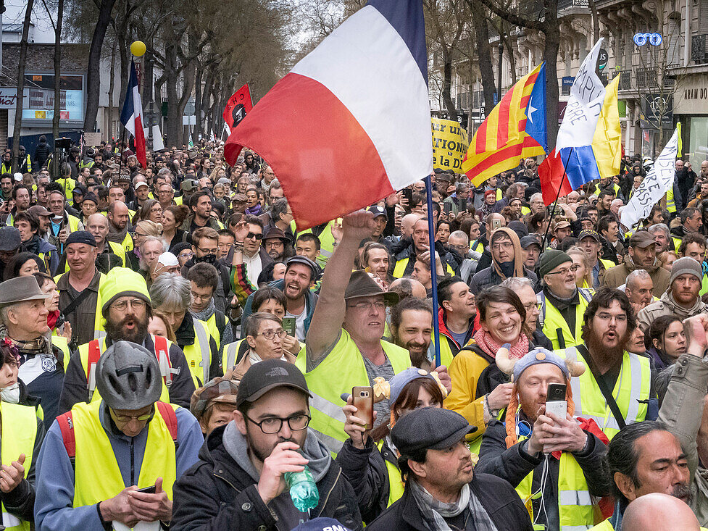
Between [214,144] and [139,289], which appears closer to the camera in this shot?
[139,289]

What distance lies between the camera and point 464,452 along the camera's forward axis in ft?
11.2

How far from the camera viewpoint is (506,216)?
13623 millimetres

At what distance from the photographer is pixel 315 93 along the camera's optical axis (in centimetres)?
526

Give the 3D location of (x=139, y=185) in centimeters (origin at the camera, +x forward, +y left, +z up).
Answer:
(1446, 316, 117)

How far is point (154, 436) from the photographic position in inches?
158

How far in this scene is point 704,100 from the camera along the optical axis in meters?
36.4

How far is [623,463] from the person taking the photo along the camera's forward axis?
140 inches

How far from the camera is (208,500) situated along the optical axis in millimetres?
3274

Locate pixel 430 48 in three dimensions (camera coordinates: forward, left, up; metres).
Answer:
(44.30, -3.46, 9.77)

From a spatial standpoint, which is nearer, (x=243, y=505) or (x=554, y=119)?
(x=243, y=505)

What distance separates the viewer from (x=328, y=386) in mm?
4620

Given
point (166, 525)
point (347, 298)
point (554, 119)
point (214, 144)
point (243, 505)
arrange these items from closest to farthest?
1. point (243, 505)
2. point (166, 525)
3. point (347, 298)
4. point (554, 119)
5. point (214, 144)

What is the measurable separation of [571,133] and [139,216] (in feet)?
17.1

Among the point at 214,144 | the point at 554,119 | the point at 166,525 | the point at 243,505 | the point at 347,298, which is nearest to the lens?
the point at 243,505

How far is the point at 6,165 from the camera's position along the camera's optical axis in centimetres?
3176

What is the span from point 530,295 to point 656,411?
66.4 inches

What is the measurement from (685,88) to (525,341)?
117ft

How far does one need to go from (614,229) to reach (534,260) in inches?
86.6

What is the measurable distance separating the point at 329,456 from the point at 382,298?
1701 millimetres

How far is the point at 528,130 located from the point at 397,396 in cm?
830

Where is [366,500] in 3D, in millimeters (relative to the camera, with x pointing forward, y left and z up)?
(3819, -48, -913)

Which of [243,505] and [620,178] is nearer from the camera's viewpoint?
[243,505]
